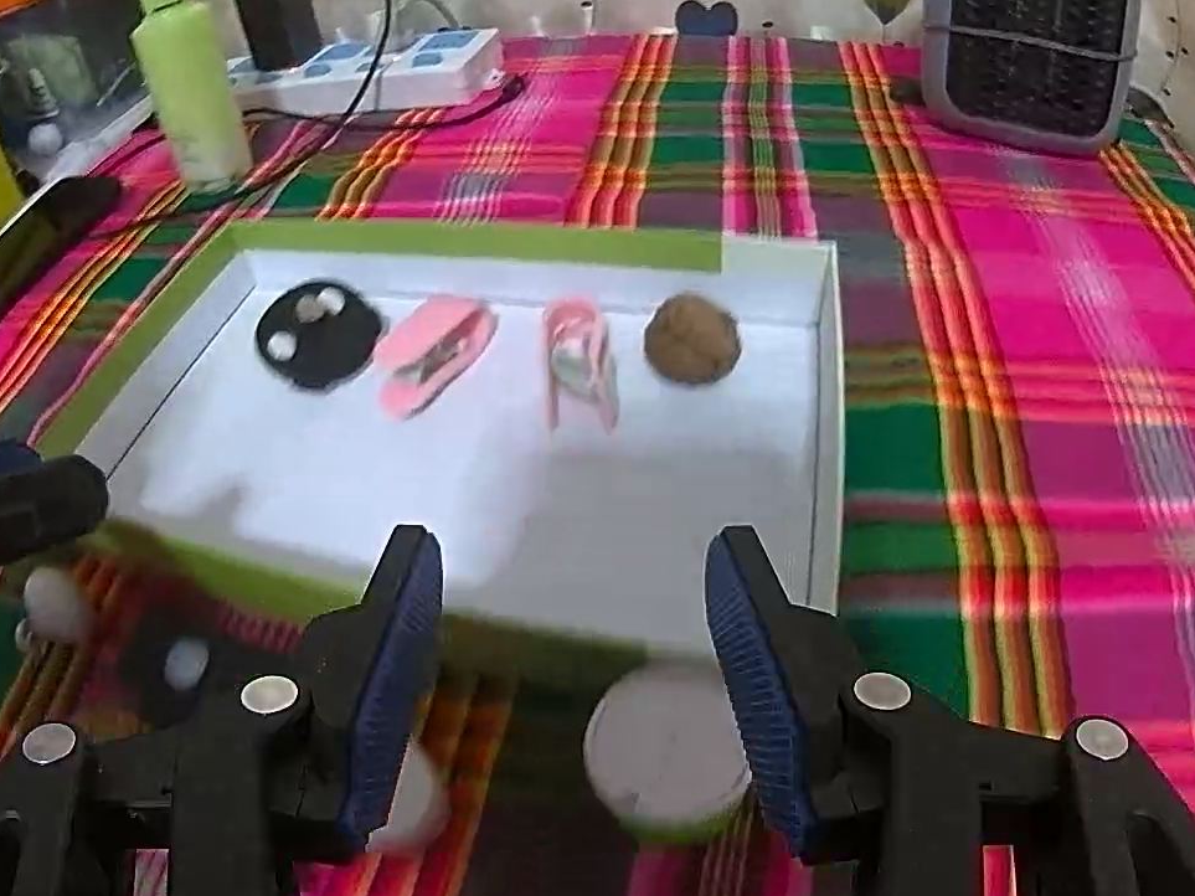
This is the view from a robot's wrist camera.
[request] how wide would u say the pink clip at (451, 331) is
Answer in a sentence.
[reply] It measures about 2.6 centimetres.
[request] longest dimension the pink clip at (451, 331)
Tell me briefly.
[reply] Around 4.6 centimetres, longest side.
